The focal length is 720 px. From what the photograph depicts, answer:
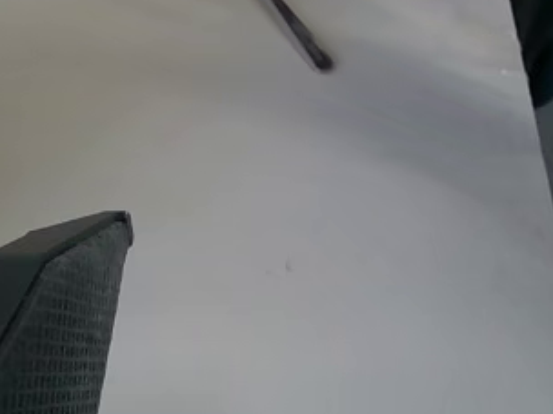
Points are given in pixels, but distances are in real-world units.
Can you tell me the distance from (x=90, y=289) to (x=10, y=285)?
0.016 metres

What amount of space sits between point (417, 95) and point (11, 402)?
12.65 inches

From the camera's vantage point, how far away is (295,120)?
32.6 centimetres

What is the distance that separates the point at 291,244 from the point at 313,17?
0.543 ft

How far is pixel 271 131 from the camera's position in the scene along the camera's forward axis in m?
0.317

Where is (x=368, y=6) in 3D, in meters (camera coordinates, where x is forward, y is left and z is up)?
(0.413, -0.054, 0.117)

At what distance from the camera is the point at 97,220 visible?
99mm

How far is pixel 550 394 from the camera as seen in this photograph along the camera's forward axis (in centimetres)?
25.7

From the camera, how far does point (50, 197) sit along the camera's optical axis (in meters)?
0.261

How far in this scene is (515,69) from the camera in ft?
1.343

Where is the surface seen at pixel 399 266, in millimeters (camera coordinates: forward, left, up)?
(281, -48, -23)

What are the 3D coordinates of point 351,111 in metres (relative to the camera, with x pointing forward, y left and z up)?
(0.341, -0.036, 0.046)

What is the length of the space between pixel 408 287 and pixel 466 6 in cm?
24.5

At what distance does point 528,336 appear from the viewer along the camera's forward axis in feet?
0.895

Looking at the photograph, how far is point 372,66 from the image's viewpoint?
37.3 centimetres

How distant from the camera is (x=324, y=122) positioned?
0.331 metres

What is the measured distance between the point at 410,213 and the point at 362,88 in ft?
0.276
